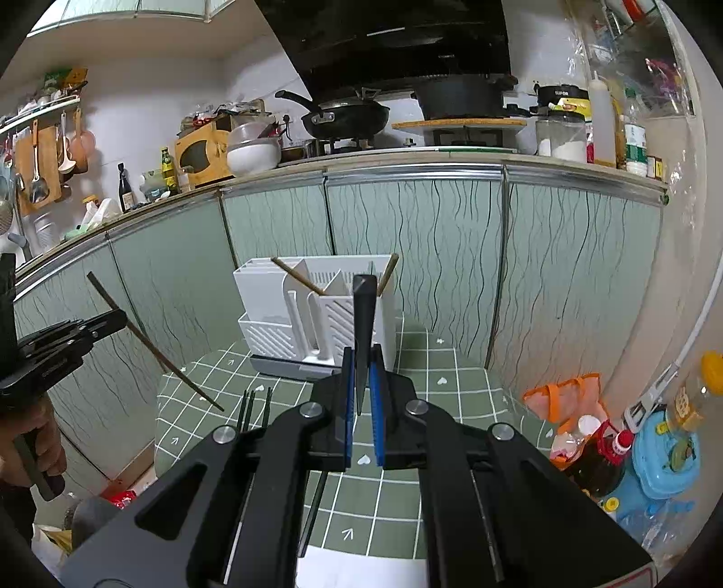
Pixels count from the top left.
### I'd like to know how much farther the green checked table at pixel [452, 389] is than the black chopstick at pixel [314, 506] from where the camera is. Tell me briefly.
Looks like 144 millimeters.

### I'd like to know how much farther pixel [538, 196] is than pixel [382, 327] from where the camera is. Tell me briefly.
Looks like 120 millimeters.

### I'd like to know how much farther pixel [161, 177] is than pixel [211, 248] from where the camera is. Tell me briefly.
Looks like 159 millimeters.

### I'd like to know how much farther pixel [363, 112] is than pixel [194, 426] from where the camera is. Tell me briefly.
Looks like 433 millimeters.

